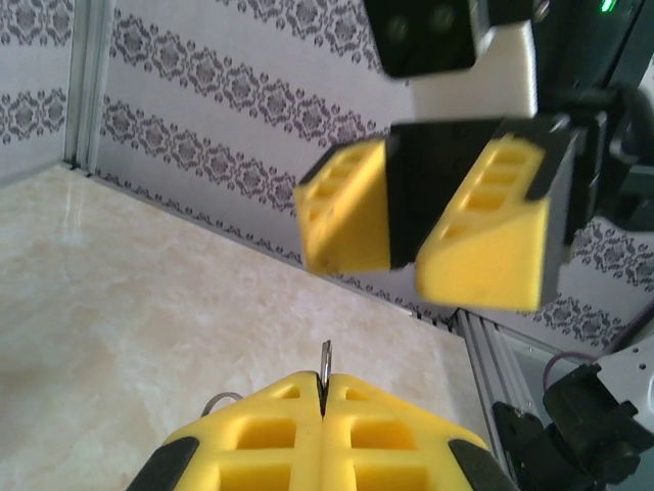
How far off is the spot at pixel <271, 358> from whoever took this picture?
464 millimetres
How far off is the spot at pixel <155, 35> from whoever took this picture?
604 millimetres
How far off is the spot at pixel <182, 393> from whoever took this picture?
384 millimetres
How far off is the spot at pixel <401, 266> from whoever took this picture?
193 millimetres
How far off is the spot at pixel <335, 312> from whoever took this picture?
582 millimetres
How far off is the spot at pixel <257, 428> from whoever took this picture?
73 millimetres
